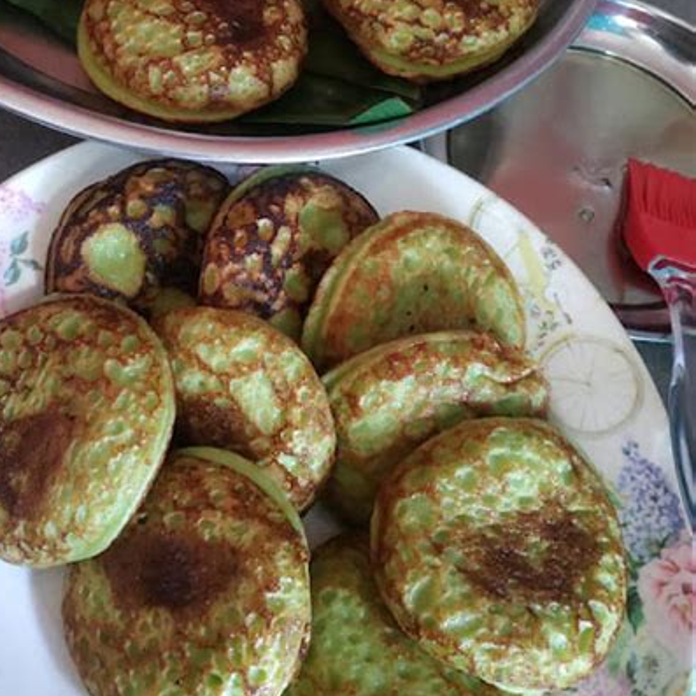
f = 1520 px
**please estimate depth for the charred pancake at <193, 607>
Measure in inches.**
16.9 in

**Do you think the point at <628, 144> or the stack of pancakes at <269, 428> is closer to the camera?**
the stack of pancakes at <269, 428>

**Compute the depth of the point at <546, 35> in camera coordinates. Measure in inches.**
22.5 in

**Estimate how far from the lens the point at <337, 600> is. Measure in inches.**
17.7 in

